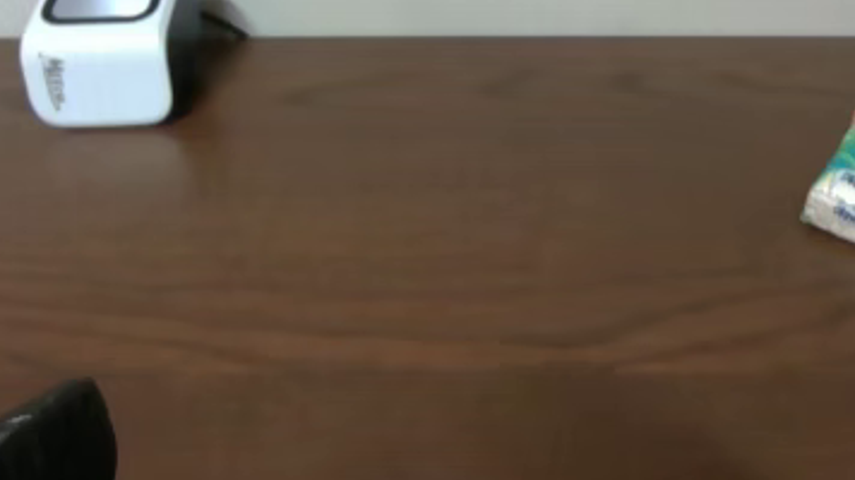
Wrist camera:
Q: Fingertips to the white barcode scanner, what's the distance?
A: Looks like 446 mm.
